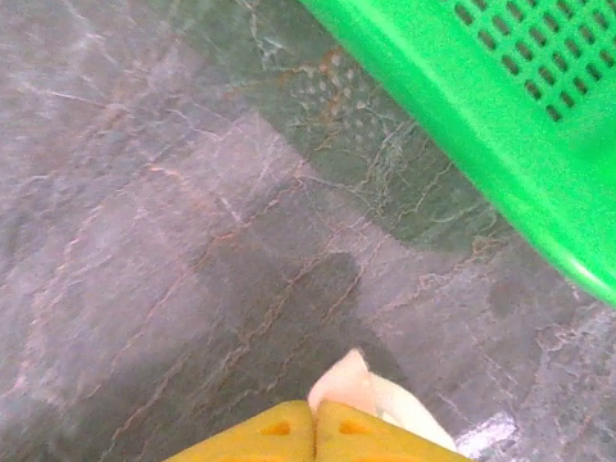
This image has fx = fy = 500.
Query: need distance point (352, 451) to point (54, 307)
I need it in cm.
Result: Approximately 13.7 centimeters.
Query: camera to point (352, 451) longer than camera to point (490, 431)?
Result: No.
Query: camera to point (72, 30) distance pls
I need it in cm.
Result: Approximately 16.8 centimeters.
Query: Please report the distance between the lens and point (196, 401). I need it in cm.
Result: Approximately 17.6 centimeters.
